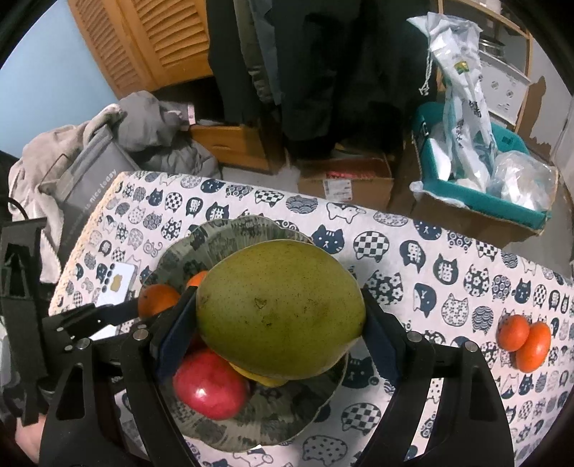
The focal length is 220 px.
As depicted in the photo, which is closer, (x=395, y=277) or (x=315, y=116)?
(x=395, y=277)

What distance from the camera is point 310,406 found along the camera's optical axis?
16.0cm

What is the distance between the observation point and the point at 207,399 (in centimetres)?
13.8

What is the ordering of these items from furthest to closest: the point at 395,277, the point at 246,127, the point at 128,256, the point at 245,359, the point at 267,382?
the point at 246,127 → the point at 128,256 → the point at 395,277 → the point at 267,382 → the point at 245,359

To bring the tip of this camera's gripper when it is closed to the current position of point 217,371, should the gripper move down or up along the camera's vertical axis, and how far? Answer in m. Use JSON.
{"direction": "down", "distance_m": 0.082}

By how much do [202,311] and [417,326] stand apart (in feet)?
0.661

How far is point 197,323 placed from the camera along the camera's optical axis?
0.317 feet

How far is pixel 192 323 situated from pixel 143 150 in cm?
75.6

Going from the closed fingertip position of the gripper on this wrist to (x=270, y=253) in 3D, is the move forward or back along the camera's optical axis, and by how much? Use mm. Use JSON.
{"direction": "back", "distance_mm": 32}

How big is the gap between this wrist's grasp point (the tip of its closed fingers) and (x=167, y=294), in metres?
0.109

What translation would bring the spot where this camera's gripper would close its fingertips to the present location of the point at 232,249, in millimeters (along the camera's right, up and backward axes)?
(-59, 14, -154)

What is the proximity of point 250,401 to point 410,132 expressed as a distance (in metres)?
0.564

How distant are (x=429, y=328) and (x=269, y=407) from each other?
0.185 m

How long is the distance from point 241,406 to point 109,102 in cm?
126.5

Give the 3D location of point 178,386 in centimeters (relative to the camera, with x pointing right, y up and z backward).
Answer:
(-8.7, -13.4, -14.5)

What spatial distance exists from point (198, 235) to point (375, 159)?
54.9 cm

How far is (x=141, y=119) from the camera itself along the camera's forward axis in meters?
0.553

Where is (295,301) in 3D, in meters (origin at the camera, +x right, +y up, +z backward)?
(0.007, -0.027, -0.084)

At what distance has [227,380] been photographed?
15.4 centimetres

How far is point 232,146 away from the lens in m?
0.761

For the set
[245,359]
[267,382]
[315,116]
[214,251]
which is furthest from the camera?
[315,116]

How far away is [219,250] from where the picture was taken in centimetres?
28.7

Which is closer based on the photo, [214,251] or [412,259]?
[412,259]

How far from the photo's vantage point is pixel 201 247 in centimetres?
29.3

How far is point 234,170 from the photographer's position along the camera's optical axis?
0.894 metres

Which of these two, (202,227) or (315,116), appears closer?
(202,227)

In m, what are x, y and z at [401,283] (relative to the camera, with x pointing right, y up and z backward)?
(0.124, -0.051, -0.192)
